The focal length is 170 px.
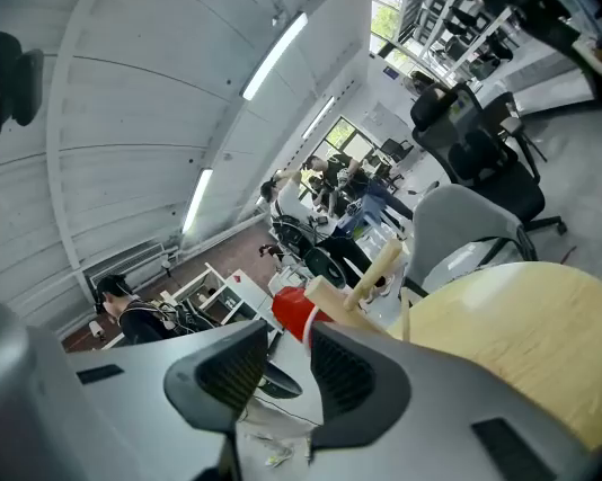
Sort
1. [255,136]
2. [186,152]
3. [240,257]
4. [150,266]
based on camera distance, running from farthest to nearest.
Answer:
[240,257], [255,136], [150,266], [186,152]

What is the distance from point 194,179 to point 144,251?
1.523 metres

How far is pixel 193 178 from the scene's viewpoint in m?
2.495

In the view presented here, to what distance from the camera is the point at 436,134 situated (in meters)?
0.903

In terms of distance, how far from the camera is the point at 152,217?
2247mm

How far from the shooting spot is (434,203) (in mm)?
644

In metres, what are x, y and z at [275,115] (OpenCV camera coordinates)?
(-0.485, -2.543, 2.989)

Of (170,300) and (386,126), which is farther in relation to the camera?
(386,126)

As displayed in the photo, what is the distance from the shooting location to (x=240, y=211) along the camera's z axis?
192.68 inches

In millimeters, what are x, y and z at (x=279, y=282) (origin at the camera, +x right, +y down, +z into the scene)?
(-437, 839, 3358)

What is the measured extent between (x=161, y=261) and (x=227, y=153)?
245.9 cm

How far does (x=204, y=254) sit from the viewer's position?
13.597ft

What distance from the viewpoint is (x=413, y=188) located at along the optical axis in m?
3.334

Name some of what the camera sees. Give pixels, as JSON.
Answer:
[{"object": "wooden mug tree", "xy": [379, 273]}, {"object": "round table", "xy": [528, 340]}, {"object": "red cup", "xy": [291, 308]}, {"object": "grey chair", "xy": [460, 228]}]

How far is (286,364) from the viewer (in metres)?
2.200

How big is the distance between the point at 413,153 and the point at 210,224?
20.550ft

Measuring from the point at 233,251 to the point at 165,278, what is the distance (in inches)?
84.91

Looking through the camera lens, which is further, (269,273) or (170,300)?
(269,273)
